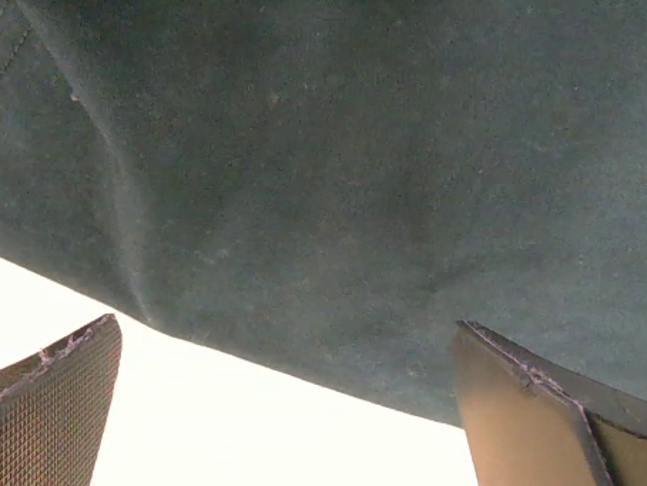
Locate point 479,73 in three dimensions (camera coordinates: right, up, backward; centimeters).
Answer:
(3.9, 4.3, -14.3)

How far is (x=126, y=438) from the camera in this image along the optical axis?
0.203 metres

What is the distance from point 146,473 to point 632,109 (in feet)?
0.669

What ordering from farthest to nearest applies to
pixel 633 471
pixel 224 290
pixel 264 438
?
pixel 264 438, pixel 224 290, pixel 633 471

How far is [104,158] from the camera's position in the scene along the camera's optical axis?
0.153 metres

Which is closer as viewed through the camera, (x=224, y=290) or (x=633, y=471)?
(x=633, y=471)

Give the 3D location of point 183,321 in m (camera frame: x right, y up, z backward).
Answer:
(-0.045, -0.025, -0.178)

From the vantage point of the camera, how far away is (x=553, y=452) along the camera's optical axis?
0.092 metres

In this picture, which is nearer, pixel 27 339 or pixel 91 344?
pixel 91 344

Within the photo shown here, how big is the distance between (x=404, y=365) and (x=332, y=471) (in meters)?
0.056

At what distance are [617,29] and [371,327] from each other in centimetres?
10.5

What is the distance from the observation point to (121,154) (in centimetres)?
15.3

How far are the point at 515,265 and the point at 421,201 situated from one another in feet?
0.119

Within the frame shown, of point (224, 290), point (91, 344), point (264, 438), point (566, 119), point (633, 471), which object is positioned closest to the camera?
point (633, 471)

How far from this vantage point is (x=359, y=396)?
0.193 meters

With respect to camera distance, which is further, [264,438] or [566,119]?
[264,438]

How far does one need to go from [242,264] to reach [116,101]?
5.8cm

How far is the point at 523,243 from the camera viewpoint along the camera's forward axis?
165mm

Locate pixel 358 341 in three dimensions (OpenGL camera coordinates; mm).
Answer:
(11, -32, -182)

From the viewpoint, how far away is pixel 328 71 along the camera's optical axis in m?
0.143

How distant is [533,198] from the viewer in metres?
0.159

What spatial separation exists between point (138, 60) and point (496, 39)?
0.089 metres

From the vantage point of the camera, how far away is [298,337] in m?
0.181
